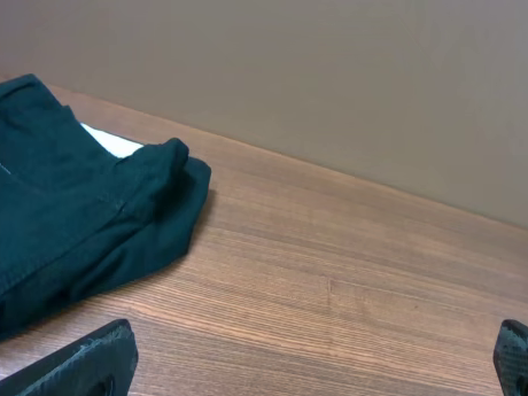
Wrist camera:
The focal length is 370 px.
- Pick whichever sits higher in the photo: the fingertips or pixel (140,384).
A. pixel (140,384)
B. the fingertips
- B
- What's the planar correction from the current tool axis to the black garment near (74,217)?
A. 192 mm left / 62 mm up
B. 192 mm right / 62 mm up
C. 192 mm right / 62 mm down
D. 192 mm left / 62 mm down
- D
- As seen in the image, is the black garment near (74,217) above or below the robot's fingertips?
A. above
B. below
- A
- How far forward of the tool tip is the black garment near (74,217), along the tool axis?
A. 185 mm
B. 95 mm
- A
